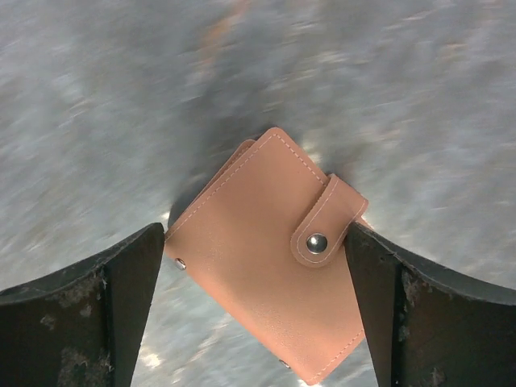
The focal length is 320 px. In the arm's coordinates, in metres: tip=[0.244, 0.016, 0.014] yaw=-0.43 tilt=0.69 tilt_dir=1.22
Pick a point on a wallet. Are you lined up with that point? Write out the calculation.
Wallet: pixel (259, 238)
Going straight down, the gripper lands at: (252, 231)
Offset right in the picture ≈ 0.003 m
Offset up in the picture ≈ -0.002 m
Picture right, in the arm's axes = (cos(yaw), sin(yaw)) = (cos(-0.43), sin(-0.43)) = (0.909, -0.417)
Picture up, in the arm's axes = (-sin(yaw), cos(yaw)) = (0.417, 0.909)
Move = offset right × picture right + offset up × picture up = 0.003 × (0.909, -0.417) + (-0.002) × (0.417, 0.909) = (0.002, -0.003) m
Target = tip + move = (0.244, 0.016) + (0.002, -0.003) = (0.246, 0.013) m
Distance to move = √(0.002² + (-0.003)²) = 0.004 m
Lined up (within 0.02 m)? 0.004 < 0.02, so yes
